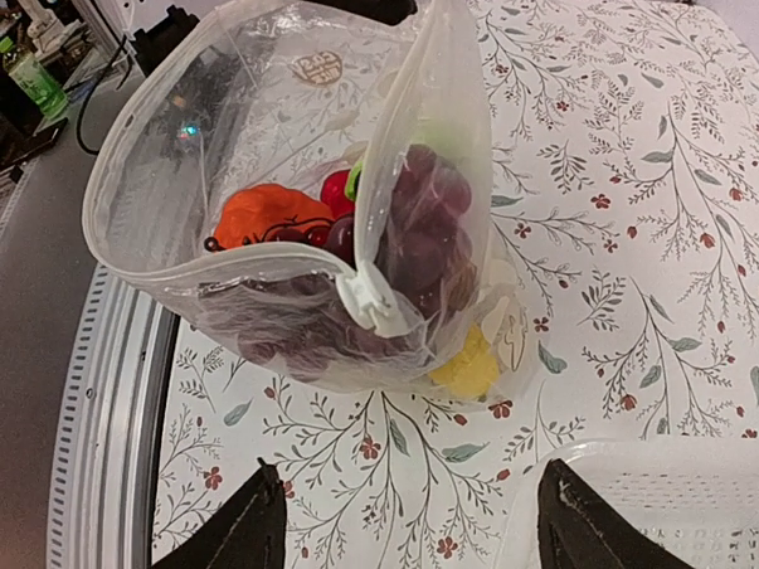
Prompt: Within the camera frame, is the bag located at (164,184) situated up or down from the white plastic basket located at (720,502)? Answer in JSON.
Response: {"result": "up"}

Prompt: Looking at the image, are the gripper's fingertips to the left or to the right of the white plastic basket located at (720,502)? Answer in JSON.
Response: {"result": "left"}

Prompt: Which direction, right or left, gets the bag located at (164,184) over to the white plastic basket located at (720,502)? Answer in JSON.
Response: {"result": "right"}

